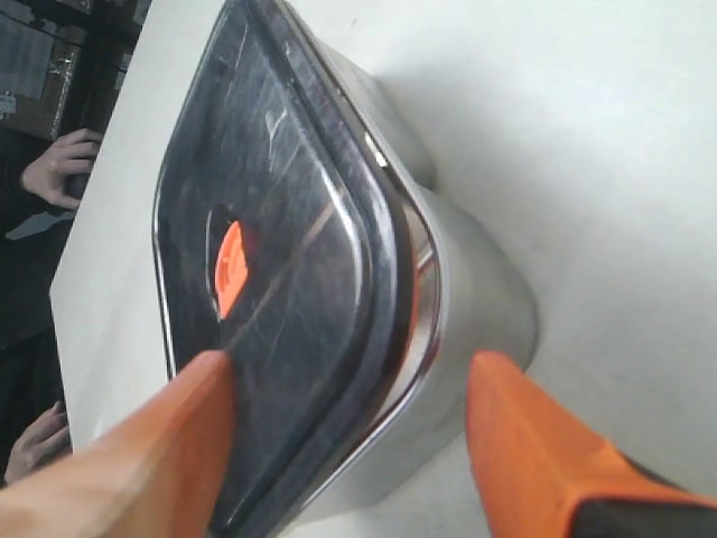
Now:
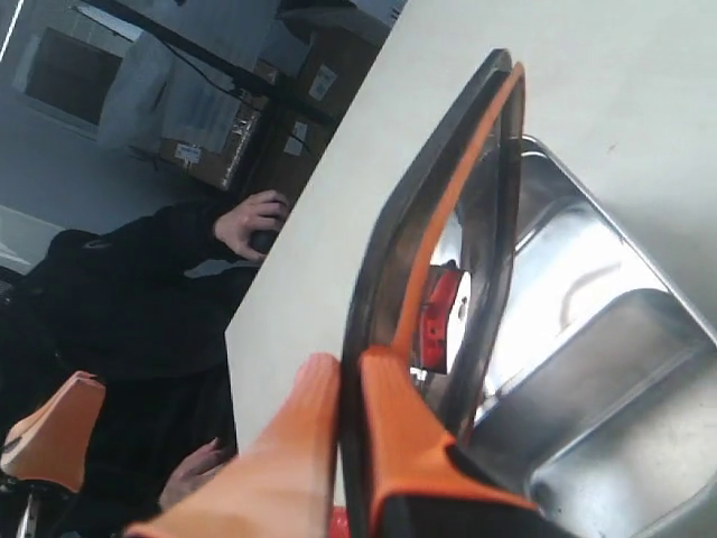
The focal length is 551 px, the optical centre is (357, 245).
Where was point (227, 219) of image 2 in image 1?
[35, 167]
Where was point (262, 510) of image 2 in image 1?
on the gripper
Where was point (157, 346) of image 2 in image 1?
out of view
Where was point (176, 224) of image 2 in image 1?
out of view
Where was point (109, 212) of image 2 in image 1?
out of view
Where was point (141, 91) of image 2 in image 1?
out of view
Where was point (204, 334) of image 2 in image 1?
[31, 297]
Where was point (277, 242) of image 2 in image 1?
[89, 184]
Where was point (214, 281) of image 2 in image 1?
[39, 239]
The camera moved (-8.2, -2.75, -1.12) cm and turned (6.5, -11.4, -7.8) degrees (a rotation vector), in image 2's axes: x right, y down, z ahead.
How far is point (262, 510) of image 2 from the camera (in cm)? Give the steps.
In image 1: it moves with the camera, so can't triangulate
Depth ≈ 6.3 cm
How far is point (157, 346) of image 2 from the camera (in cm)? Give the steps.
In image 1: out of view, so can't triangulate
Depth ≈ 97.2 cm
